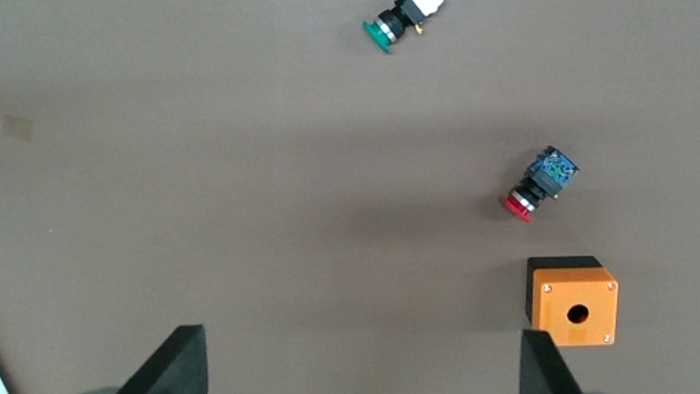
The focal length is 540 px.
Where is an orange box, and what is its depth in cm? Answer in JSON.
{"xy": [570, 289], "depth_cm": 53.5}
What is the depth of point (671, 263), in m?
0.591
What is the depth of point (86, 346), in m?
0.613
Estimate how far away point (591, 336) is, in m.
0.545
